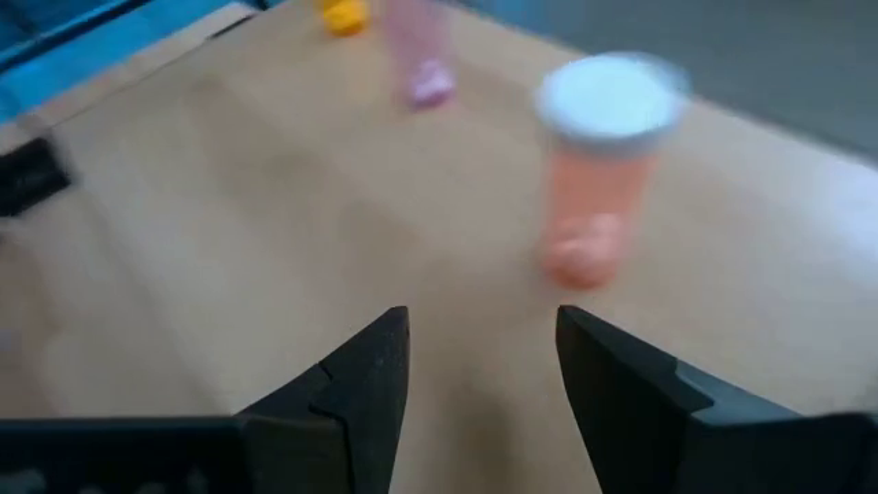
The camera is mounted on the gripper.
[request] Is the salmon bottle located at 604,169 positioned to the left or right of the gripper in this frame? Return JSON.
[reply] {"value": "right"}
[request] Camera frame question: should the TCP go up or down to point at the salmon bottle located at 604,169? Return JSON.
[reply] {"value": "up"}
[request] what is distance of the salmon bottle located at 604,169 to the camera
Report lengths in mm. Return JSON.
[reply] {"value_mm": 95}
